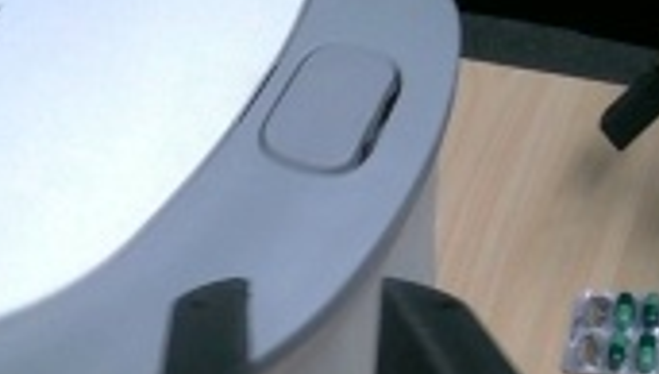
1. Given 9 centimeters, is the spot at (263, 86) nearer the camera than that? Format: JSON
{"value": false}
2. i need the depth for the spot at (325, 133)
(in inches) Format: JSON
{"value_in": 6.5}
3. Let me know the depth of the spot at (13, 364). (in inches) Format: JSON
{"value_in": 5.0}
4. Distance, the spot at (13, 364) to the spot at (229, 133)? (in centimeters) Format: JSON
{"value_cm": 6.1}
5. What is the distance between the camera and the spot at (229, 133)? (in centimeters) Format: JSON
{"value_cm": 16.3}
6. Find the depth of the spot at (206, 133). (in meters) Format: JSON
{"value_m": 0.163}
